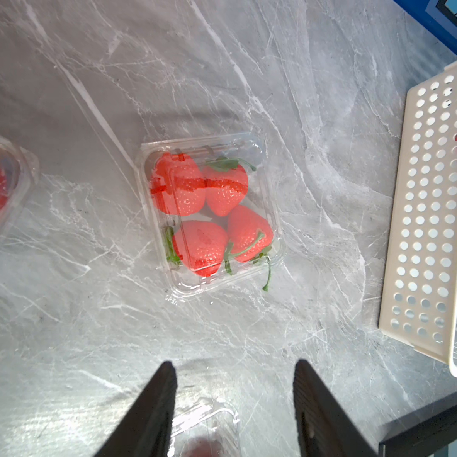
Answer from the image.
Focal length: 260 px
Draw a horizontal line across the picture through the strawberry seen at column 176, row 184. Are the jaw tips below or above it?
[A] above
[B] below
B
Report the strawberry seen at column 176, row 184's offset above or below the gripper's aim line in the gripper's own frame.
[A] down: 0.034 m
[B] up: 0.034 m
B
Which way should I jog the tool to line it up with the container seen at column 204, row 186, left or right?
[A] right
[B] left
B
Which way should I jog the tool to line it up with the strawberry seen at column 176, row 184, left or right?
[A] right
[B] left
B
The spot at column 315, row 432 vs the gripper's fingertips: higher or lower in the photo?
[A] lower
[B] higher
A
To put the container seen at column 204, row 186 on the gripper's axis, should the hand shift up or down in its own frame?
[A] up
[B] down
A
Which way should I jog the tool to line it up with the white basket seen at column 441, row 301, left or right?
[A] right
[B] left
A
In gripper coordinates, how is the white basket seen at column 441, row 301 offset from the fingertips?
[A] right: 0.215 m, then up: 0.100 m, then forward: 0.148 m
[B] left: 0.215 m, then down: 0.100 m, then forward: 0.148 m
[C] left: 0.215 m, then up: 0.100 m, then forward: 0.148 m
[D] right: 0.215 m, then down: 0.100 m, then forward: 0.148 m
D
